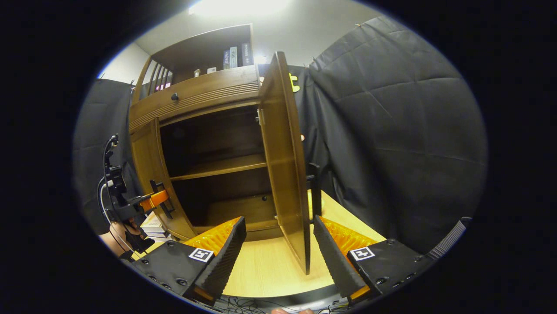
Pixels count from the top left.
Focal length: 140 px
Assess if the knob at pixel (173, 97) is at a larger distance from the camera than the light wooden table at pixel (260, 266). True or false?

False

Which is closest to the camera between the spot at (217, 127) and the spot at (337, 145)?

spot at (217, 127)

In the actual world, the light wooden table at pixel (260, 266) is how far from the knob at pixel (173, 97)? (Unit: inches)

29

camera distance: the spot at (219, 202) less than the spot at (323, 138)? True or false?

True

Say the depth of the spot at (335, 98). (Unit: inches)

37

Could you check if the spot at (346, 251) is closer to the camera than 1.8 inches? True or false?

False

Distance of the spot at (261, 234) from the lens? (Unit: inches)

21

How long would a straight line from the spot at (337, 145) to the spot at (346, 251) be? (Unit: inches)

41

